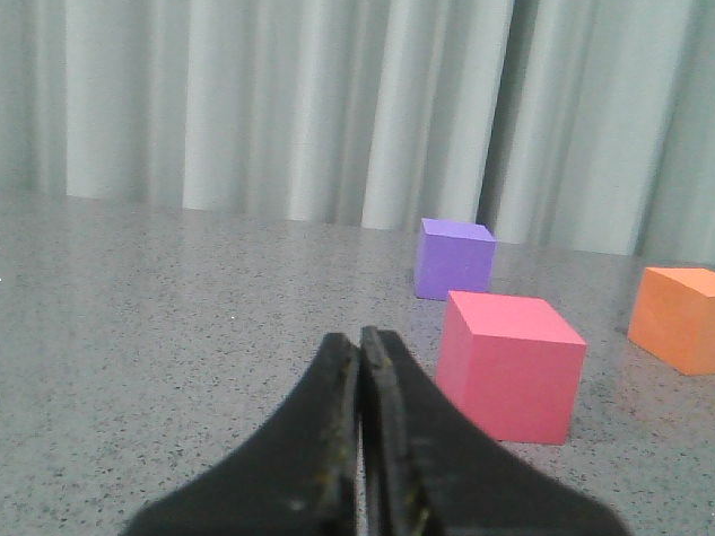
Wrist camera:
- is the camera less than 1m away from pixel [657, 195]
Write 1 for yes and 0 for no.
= 1
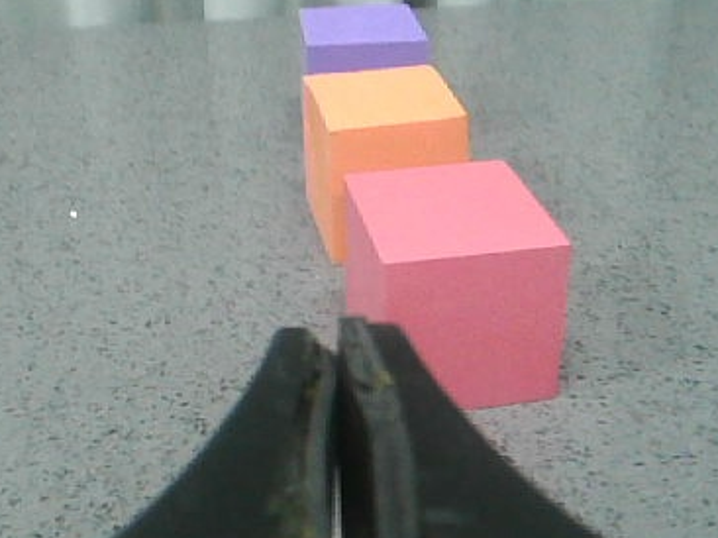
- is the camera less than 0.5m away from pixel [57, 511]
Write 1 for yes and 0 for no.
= 1
